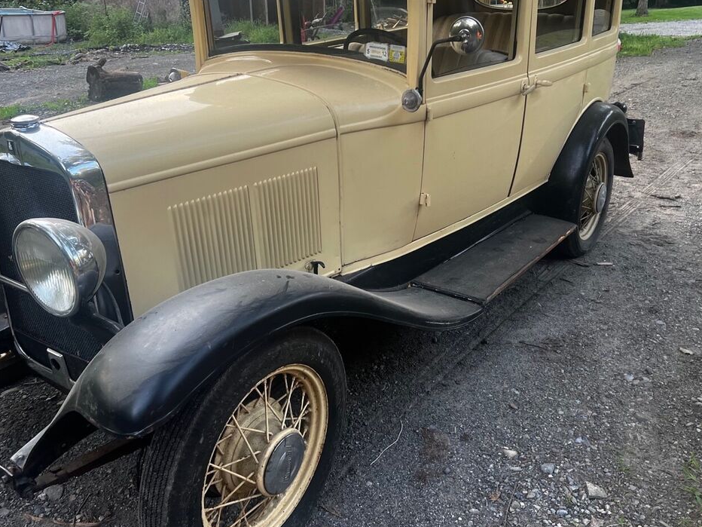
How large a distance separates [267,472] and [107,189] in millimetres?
1096

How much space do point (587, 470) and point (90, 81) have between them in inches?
332

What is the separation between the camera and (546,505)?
253cm

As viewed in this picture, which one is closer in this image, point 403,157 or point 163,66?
point 403,157

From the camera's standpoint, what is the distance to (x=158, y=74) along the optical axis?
40.6 feet

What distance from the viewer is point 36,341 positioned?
2.64 meters

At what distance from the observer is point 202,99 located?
2.64 meters

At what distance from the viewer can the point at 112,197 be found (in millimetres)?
2153

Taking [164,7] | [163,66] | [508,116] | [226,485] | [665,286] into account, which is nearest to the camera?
[226,485]

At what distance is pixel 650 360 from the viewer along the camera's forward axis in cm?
340

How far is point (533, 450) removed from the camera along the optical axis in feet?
9.22

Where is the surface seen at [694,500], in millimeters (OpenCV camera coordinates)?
(1357, 931, 2522)

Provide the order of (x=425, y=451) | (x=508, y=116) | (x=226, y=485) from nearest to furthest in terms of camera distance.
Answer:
(x=226, y=485)
(x=425, y=451)
(x=508, y=116)

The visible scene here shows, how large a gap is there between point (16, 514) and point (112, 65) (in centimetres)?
1429

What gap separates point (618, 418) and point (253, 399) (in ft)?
5.80

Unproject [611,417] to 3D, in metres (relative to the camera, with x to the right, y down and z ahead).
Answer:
(1.22, 0.72, 3.00)

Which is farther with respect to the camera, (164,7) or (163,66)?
(164,7)

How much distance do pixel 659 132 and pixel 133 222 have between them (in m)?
7.16

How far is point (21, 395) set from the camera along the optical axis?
320 centimetres

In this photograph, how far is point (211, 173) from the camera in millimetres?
2390

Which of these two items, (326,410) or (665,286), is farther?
(665,286)

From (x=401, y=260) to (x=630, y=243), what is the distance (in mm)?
2425

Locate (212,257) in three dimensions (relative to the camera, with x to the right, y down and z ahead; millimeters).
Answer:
(-539, -25, 2498)
